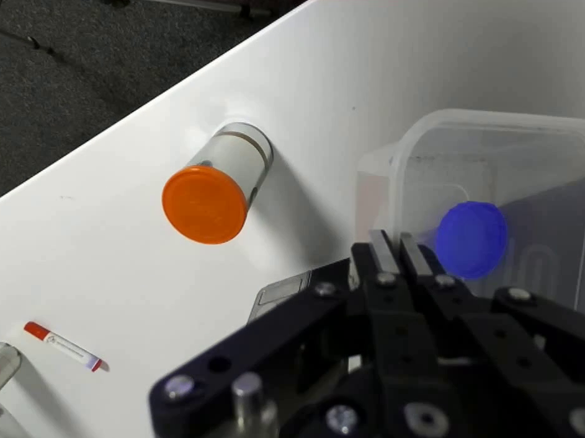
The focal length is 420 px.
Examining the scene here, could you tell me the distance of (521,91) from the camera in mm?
401

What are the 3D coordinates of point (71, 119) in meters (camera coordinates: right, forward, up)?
(-0.799, 1.539, 0.360)

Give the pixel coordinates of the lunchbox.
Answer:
(528, 147)

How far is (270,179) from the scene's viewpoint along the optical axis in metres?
0.50

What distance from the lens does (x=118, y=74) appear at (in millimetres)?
1421

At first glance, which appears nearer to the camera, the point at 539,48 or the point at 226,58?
the point at 539,48

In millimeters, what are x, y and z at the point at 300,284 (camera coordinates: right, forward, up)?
(10, 523, -81)

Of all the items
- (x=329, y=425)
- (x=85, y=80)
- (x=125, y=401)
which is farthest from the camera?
(x=85, y=80)

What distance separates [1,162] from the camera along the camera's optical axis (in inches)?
66.75

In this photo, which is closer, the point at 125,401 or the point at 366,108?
the point at 366,108

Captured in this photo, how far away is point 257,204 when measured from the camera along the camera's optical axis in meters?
0.52

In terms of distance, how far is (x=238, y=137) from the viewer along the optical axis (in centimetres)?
42.9

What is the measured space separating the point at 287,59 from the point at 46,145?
1516 mm

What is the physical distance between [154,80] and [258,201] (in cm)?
107.9

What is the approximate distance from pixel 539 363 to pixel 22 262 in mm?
718

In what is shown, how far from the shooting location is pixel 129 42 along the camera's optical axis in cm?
136.3

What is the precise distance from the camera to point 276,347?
0.329 ft

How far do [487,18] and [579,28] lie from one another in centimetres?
7.7
